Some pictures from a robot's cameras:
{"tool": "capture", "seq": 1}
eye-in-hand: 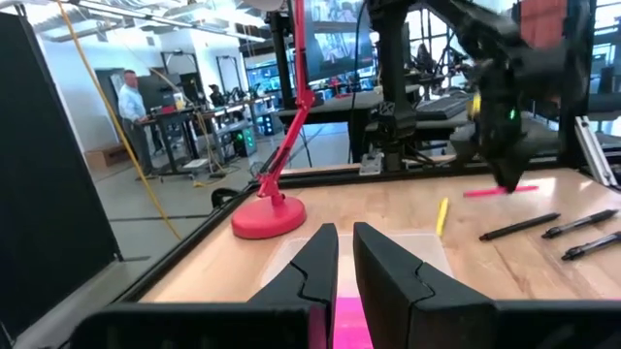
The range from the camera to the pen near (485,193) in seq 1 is 0.61 metres.
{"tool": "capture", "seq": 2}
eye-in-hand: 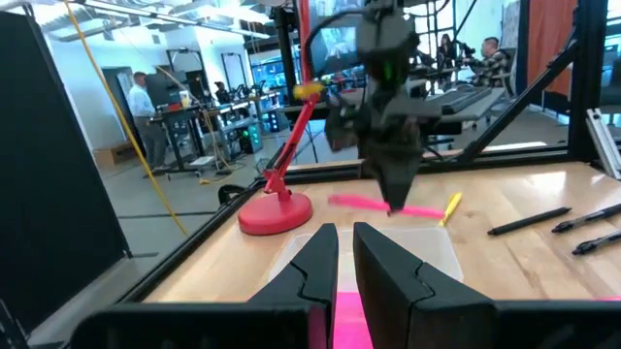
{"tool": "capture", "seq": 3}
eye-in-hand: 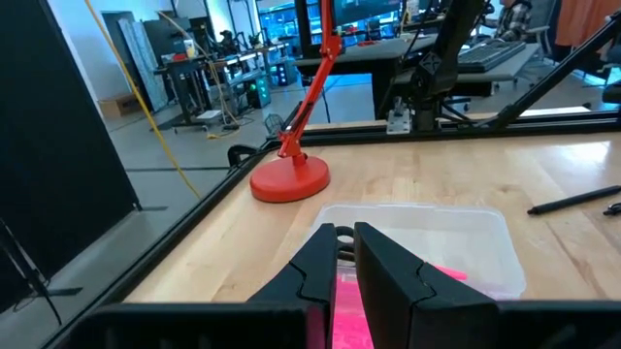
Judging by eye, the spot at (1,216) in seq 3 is 1.70 metres from the camera.
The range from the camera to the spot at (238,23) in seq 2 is 5.26 metres.
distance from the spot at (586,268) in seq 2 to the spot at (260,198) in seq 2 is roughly 0.54 metres
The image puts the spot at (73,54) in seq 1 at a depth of 4.37 metres.
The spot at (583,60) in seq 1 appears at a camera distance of 0.61 metres.
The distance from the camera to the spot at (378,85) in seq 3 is 1.13 metres.
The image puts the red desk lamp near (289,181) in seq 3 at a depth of 0.55 metres.
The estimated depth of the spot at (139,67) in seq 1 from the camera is 5.03 metres.
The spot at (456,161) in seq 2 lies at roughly 0.72 metres from the camera.
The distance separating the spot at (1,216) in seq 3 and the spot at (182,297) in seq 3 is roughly 2.05 metres.
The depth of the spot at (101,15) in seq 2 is 4.57 metres.
